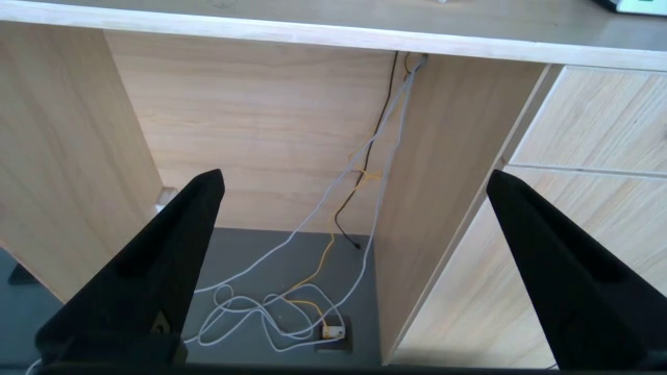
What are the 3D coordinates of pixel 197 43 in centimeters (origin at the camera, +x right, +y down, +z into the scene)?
(-33.1, -36.5, 84.4)

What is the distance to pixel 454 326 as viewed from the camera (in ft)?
2.554

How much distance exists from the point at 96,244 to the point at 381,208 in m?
0.803

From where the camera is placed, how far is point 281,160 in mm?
1099

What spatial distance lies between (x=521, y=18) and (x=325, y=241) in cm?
103.8

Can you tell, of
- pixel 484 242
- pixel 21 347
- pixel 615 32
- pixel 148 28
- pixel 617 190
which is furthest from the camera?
pixel 21 347

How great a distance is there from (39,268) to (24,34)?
17.44 inches

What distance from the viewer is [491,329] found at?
784 mm

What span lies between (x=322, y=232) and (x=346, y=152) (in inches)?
15.52

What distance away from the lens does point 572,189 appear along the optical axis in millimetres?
457

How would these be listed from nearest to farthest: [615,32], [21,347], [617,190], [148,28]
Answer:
[148,28] → [615,32] → [617,190] → [21,347]

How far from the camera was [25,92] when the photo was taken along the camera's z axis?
651 mm

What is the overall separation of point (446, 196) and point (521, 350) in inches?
20.40

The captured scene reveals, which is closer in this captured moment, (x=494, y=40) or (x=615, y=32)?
(x=494, y=40)

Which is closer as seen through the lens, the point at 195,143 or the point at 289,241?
the point at 195,143

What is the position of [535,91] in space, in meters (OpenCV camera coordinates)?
(0.209, -0.111, 0.376)

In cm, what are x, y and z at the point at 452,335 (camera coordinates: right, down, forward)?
(26.6, 32.0, 82.1)

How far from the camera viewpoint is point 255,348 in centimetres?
108.1

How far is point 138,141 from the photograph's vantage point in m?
1.010

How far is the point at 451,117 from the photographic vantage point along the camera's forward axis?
24.07 inches

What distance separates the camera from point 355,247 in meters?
1.305

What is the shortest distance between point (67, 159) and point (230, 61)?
0.418 metres

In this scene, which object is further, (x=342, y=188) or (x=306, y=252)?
(x=306, y=252)
